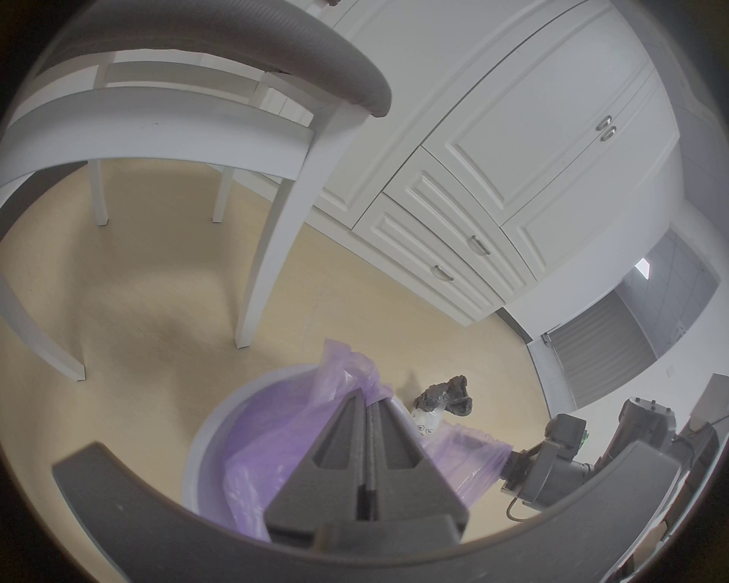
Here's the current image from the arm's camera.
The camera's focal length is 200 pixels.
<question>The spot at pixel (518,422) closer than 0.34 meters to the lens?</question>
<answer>No</answer>
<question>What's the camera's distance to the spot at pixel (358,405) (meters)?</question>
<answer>Looks like 0.075 meters.</answer>
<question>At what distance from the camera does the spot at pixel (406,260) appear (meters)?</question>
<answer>About 0.757 meters.</answer>
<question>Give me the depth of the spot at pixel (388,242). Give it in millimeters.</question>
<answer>Somewhere near 713 millimeters.</answer>
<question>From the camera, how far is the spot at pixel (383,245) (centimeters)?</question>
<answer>It's 72.3 centimeters away.</answer>
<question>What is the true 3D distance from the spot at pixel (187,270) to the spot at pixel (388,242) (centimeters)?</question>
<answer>Looks like 62.0 centimeters.</answer>
